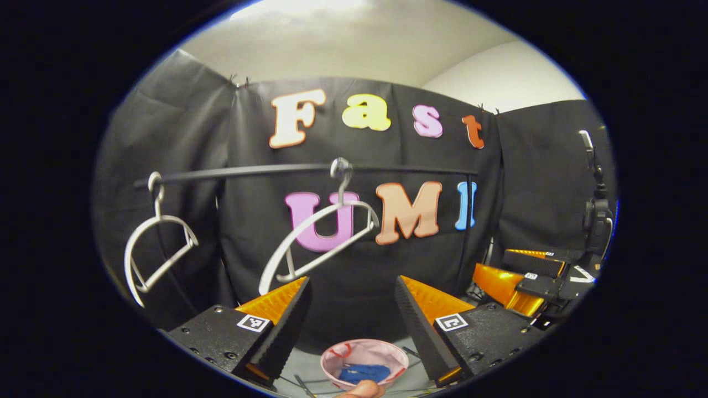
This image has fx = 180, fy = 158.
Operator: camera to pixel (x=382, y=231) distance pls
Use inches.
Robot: Somewhere near 25.8 in.
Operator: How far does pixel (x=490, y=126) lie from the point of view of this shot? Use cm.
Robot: Somewhere near 79.8 cm.
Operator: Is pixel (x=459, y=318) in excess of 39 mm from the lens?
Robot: yes
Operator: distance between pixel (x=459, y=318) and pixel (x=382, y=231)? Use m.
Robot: About 0.594 m, straight-line.
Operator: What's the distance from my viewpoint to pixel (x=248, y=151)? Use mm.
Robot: The depth is 565 mm.
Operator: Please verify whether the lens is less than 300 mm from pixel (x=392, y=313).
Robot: no
